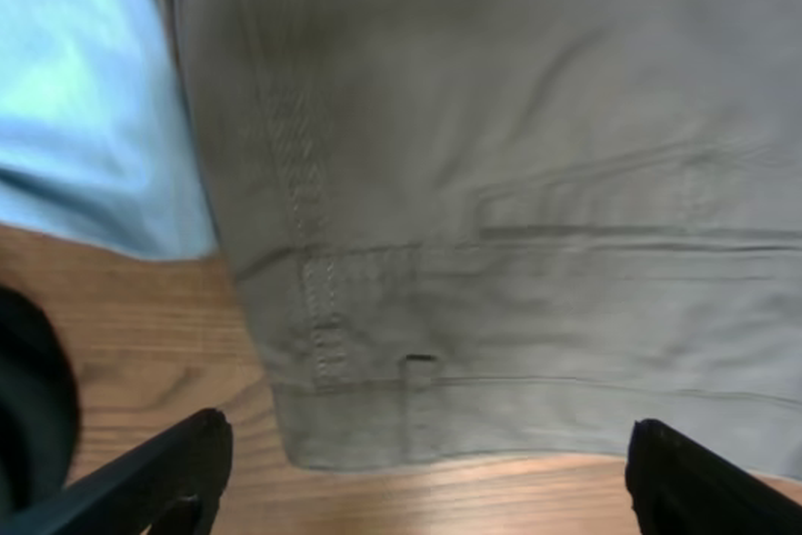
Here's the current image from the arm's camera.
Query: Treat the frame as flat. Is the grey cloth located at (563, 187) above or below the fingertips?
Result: above
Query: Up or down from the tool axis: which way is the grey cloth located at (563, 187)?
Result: up
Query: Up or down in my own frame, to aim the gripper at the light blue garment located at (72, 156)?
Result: up
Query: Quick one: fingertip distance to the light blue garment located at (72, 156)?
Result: about 13.2 centimeters
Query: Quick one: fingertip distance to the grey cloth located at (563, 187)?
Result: about 9.3 centimeters
